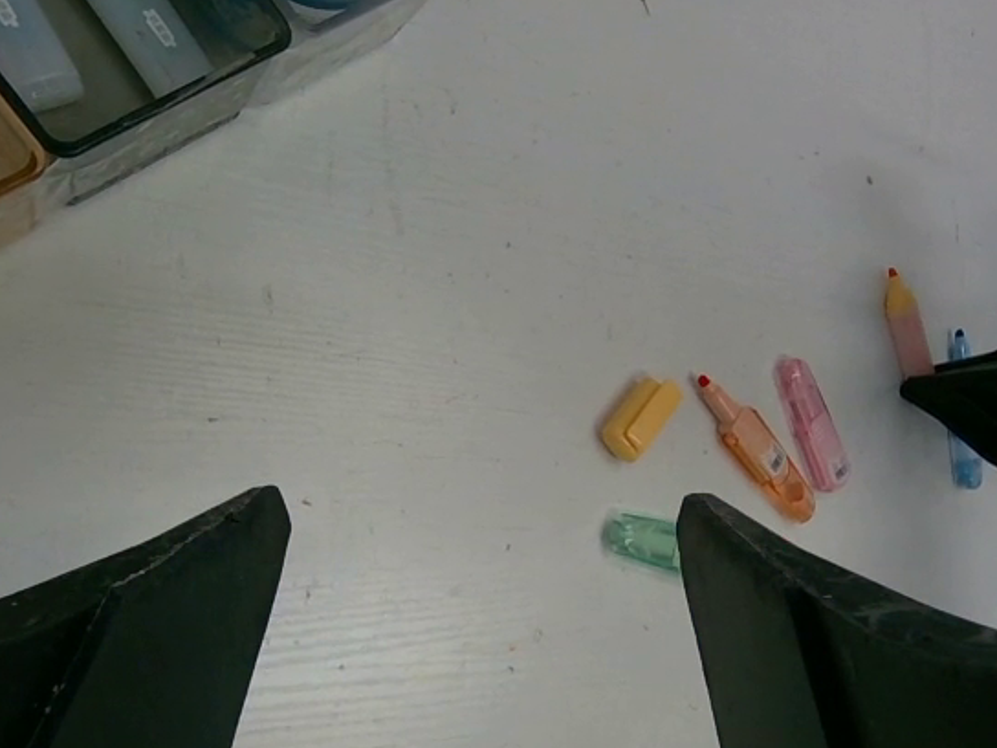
aligned with the smoky grey bin near column 131, row 59 within 5 centimeters?
[a] Yes [b] No
b
how far is the yellow stick near column 638, row 418 in front of gripper along the direction its pointing
[a] 6 centimeters [b] 3 centimeters [c] 14 centimeters
c
What's the z-distance of the orange marker near column 755, row 453 from the camera?
[a] 40 centimeters [b] 83 centimeters [c] 19 centimeters [d] 175 centimeters
a
Should you shift left or right to be lined up with the orange marker near column 755, row 453?
[a] left [b] right
b
